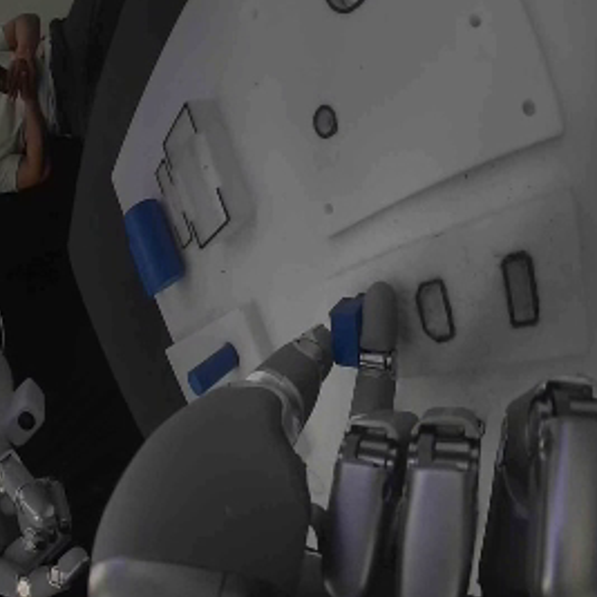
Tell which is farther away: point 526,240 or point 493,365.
Point 493,365
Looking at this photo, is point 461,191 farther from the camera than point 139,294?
No
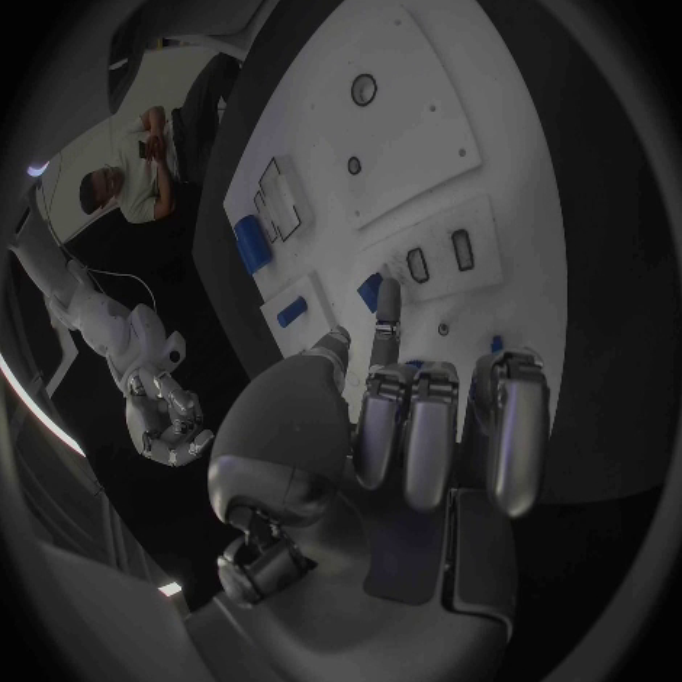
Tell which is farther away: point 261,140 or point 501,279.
Point 261,140
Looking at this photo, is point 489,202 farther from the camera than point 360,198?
No
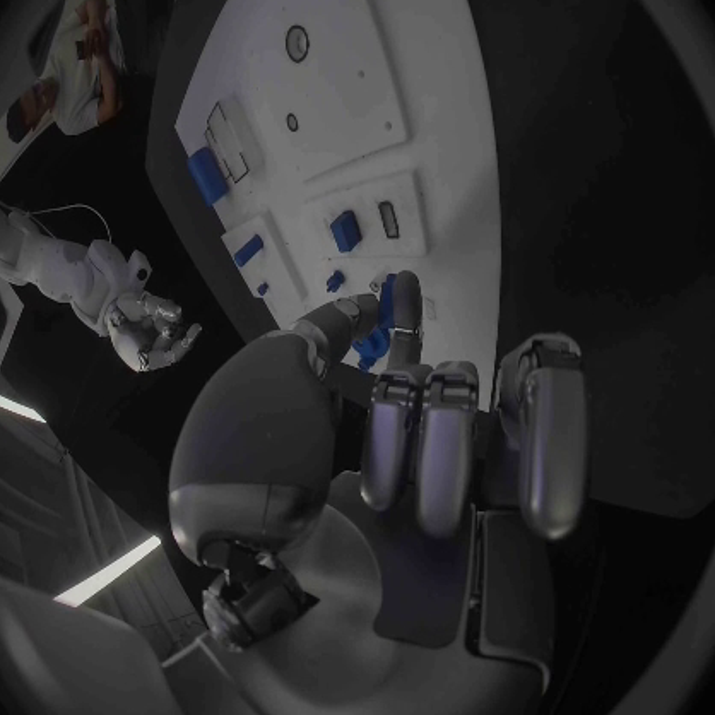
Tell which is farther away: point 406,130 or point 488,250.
Point 488,250
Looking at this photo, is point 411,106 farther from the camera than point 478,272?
No
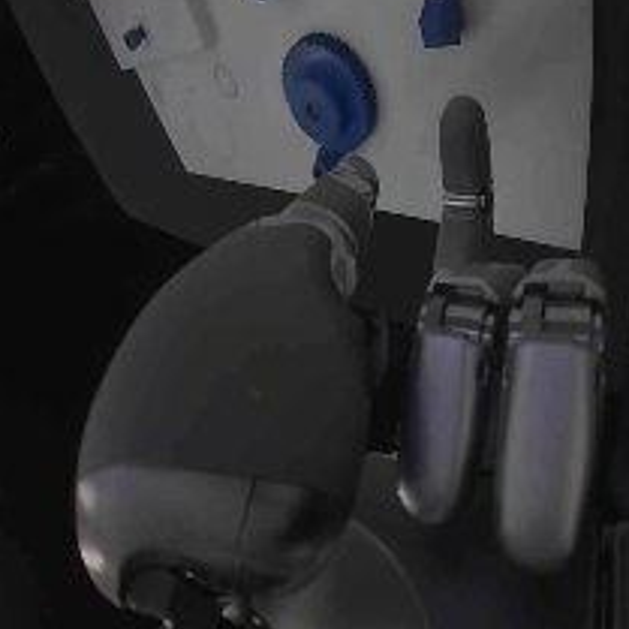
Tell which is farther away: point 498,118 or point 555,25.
Point 498,118
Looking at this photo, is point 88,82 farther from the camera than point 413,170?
Yes
